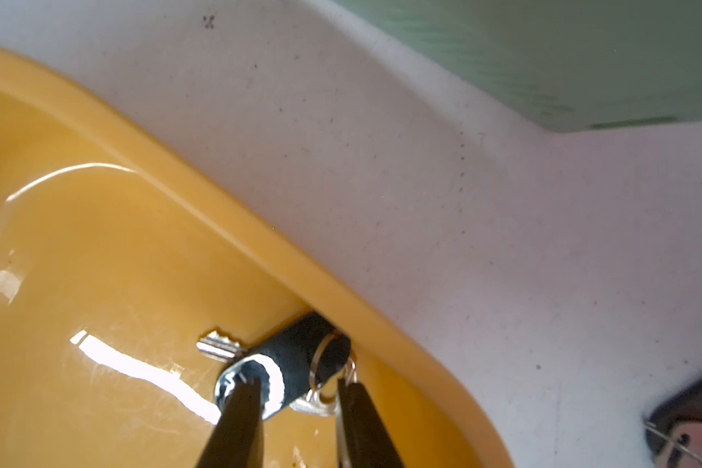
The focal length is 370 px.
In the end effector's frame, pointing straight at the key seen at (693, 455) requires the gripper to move down.
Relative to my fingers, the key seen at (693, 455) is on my right.
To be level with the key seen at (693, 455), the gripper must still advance 2.4 centimeters.
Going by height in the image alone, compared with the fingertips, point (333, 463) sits lower.
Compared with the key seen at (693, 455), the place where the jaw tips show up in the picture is higher.
